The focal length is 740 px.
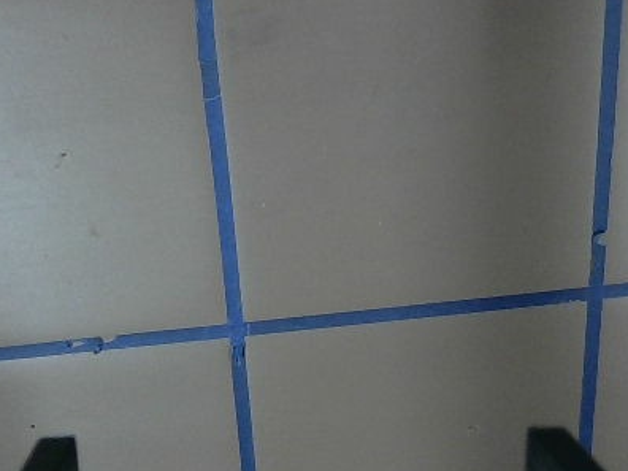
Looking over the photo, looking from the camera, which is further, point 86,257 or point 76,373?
point 76,373

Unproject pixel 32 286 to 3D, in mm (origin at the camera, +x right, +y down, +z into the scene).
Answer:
(-180, 33, 461)

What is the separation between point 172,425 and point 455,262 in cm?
22.2

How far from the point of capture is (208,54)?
1.383ft

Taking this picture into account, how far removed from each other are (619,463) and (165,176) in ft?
1.277

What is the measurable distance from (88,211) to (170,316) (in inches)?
3.48

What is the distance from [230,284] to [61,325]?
0.115 m

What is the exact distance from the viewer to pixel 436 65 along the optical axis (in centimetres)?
44.1

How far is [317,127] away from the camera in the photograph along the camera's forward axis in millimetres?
446

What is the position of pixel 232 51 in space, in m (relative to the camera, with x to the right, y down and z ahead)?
(-0.047, -0.107, 0.423)

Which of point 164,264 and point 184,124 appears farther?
point 164,264

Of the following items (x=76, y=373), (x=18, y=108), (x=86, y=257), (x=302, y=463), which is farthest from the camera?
(x=302, y=463)

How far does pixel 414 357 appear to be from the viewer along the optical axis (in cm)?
51.4

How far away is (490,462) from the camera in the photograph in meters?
0.555

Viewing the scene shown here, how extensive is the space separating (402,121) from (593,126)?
11.9 cm

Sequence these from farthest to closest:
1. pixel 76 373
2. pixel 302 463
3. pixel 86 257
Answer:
pixel 302 463 > pixel 76 373 > pixel 86 257

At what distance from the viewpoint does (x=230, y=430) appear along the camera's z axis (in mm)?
519

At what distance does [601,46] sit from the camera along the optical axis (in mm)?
449

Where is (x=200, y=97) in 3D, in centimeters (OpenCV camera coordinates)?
(-6.7, -8.2, 43.0)

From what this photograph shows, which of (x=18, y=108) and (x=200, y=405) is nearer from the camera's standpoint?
(x=18, y=108)

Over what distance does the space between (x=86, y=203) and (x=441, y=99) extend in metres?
0.226

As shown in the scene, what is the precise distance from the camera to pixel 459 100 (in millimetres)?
451

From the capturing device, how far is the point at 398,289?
0.494 metres
